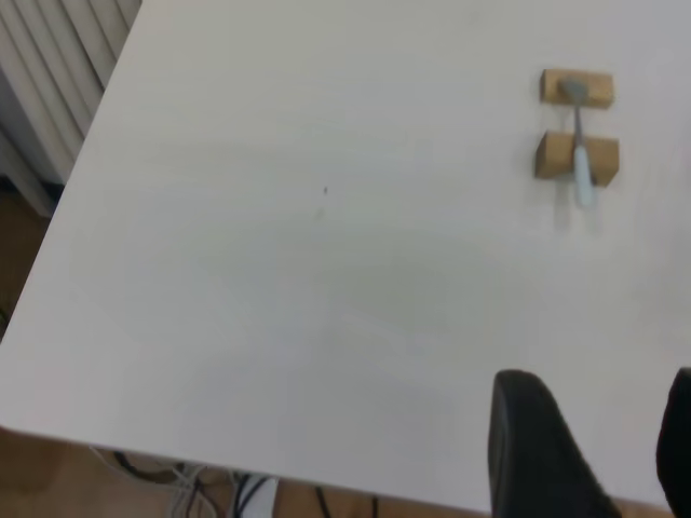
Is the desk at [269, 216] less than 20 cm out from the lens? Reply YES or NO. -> NO
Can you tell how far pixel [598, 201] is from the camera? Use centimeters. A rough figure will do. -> 56 cm
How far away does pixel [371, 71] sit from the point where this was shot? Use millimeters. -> 624 mm
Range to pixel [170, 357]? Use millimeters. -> 502 mm
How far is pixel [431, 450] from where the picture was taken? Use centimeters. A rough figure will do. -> 47 cm
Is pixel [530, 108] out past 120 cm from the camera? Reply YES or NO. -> NO
